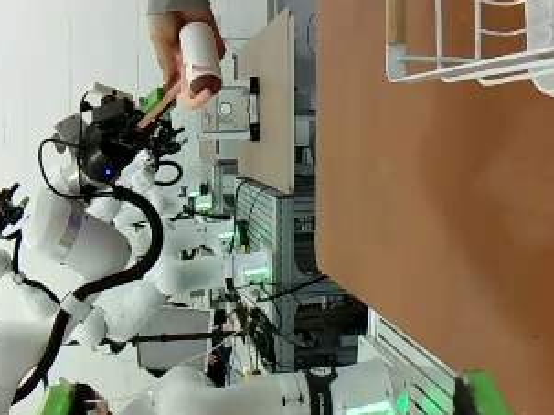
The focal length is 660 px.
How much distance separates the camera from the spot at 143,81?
12.7 feet
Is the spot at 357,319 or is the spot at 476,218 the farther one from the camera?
The spot at 357,319
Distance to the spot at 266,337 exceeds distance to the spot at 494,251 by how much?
5.9 feet
